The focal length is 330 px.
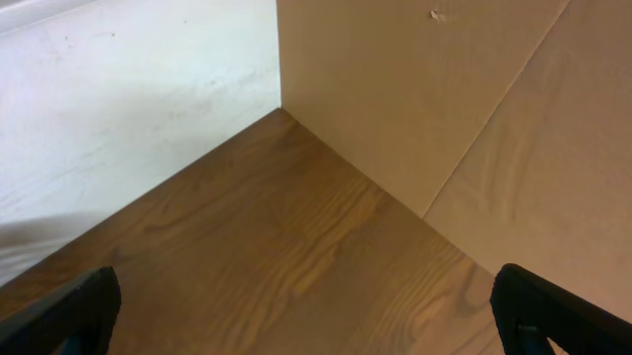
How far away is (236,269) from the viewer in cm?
57.1

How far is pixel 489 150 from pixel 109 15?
0.52 m

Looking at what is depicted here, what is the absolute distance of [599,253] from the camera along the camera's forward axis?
40.5cm

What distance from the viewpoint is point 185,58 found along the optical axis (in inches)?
20.41

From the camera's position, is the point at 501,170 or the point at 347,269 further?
the point at 347,269

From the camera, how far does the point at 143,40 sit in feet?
1.48

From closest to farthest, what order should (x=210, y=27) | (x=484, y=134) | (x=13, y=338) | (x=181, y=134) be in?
(x=13, y=338), (x=484, y=134), (x=210, y=27), (x=181, y=134)

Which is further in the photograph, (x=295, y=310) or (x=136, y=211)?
(x=136, y=211)

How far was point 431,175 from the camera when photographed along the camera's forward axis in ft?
1.78

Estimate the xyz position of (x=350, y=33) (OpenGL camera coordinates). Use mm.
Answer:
(52, 216, -489)

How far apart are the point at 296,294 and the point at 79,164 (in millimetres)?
403

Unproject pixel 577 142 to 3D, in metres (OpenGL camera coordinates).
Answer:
(0.279, 0.037, -0.347)

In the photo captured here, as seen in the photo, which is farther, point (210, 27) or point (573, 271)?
point (210, 27)

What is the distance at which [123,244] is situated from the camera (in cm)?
58.8

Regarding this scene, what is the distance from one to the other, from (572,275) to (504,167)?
0.19m

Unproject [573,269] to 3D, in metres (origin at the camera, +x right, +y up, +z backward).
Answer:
(0.353, -0.127, -0.448)

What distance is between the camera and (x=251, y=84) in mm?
670

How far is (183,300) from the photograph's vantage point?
0.54 meters

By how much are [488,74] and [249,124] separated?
1.695 feet

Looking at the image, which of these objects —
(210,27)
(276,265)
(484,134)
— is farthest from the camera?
(276,265)

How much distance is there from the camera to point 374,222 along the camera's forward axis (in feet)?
2.07

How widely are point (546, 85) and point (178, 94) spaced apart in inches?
20.56

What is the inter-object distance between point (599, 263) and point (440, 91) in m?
0.30
